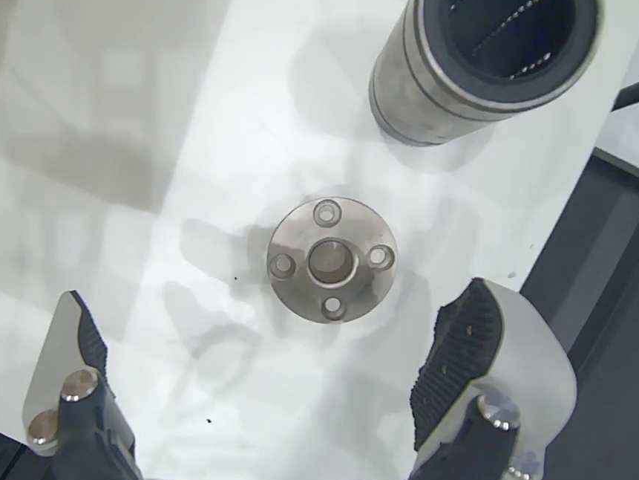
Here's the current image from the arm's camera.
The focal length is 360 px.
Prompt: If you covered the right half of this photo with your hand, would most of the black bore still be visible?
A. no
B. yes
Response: A

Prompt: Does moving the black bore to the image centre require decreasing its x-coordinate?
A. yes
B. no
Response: A

